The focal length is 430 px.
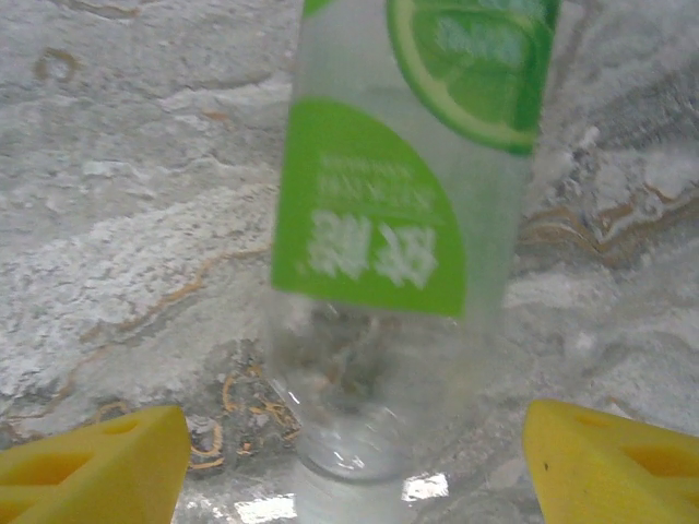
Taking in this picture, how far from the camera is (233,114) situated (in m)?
0.143

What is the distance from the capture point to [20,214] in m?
0.147

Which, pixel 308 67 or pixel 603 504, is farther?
pixel 308 67

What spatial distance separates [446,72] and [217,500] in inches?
6.24

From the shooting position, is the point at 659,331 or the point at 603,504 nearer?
the point at 603,504

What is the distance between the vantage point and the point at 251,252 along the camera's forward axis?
14.6 centimetres

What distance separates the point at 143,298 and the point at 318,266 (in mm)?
88

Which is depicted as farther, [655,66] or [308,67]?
[655,66]

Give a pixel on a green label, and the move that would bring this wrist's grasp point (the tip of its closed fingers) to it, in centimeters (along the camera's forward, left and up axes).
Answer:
(382, 251), offset (-0.5, -0.6, 3.8)

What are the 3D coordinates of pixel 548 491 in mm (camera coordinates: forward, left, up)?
(84, -39, -45)

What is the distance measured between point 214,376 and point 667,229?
16.4 cm

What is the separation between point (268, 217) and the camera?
0.476 feet

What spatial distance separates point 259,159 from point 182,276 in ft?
0.159

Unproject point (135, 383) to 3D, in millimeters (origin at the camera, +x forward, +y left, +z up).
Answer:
(152, 77, -43)

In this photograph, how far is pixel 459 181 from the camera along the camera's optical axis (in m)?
0.086

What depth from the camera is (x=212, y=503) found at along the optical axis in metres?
0.155

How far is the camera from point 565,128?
0.140m

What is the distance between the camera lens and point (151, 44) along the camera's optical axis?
0.141 metres
